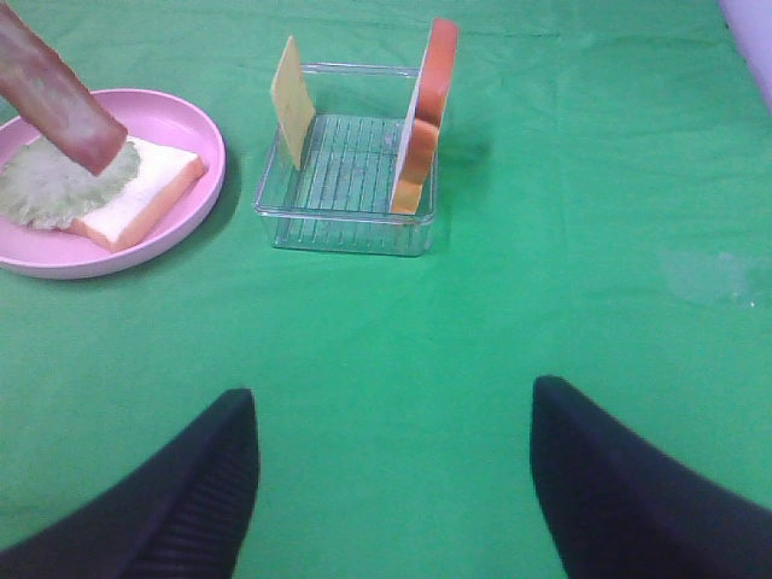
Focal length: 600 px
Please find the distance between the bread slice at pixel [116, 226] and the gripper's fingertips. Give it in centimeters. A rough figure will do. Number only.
39
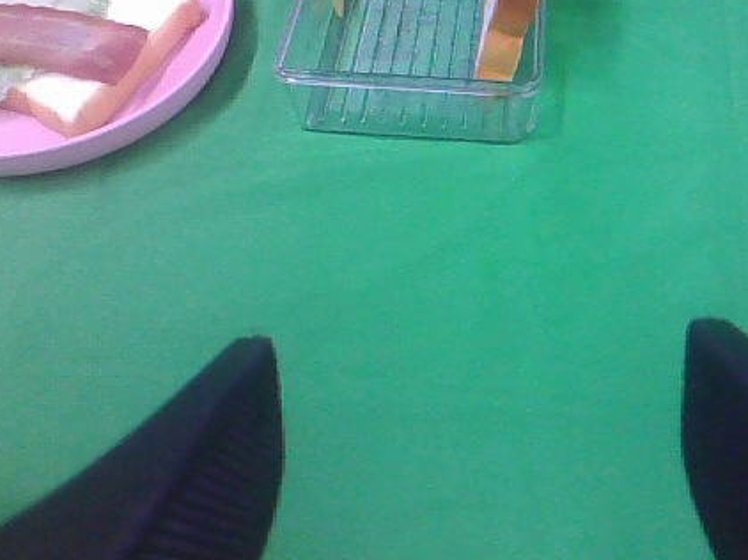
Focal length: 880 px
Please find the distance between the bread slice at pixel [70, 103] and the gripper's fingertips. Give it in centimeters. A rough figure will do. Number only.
39
